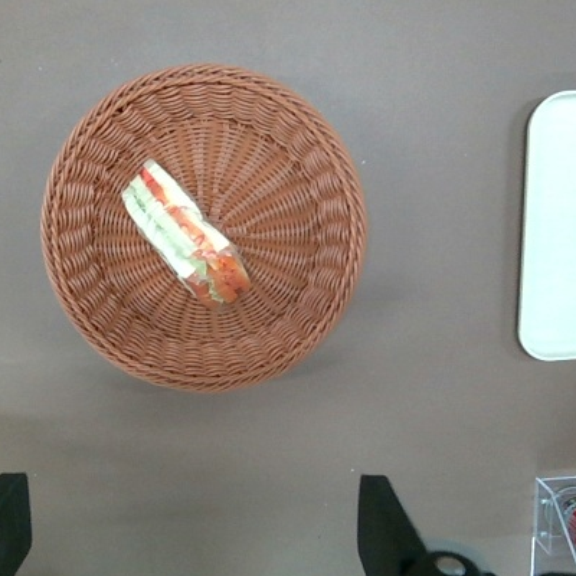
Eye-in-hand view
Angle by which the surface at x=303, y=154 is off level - 45°
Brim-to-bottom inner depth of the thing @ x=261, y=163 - 4.7 cm
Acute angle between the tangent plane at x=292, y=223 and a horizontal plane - 5°
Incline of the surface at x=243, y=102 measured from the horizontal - 46°
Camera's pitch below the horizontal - 79°
